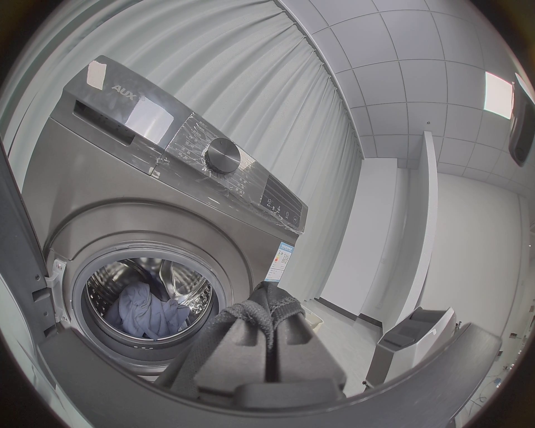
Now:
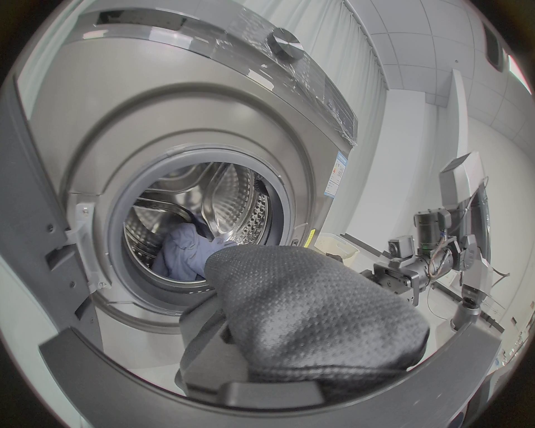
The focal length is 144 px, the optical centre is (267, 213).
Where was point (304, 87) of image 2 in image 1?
[237, 195]
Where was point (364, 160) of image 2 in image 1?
[338, 226]
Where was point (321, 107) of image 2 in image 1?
[258, 209]
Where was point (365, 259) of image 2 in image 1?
[339, 324]
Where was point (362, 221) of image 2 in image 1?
[337, 284]
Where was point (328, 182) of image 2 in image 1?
[268, 271]
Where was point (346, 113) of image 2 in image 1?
[291, 206]
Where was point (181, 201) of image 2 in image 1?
[144, 260]
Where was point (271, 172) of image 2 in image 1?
[202, 267]
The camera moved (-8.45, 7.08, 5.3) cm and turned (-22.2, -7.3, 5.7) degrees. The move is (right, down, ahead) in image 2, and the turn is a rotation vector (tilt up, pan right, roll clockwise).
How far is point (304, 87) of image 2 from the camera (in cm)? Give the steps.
In image 1: (237, 195)
Lens distortion: too large to triangulate
Estimated depth ~ 17.3 cm
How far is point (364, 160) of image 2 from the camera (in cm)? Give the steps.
In image 1: (338, 226)
Lens distortion: too large to triangulate
Estimated depth ~ 172.9 cm
